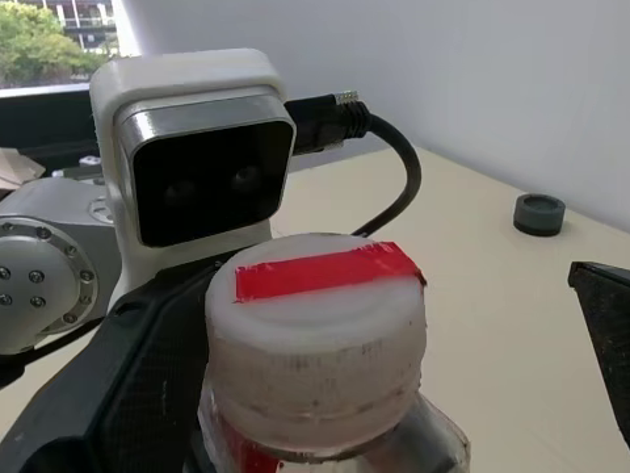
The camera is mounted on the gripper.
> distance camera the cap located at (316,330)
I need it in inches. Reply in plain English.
It's 3.1 in away.
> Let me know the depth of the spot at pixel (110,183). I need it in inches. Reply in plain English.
About 4.9 in from the camera.
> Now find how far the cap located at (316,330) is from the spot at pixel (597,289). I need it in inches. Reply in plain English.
That's roughly 2.1 in.
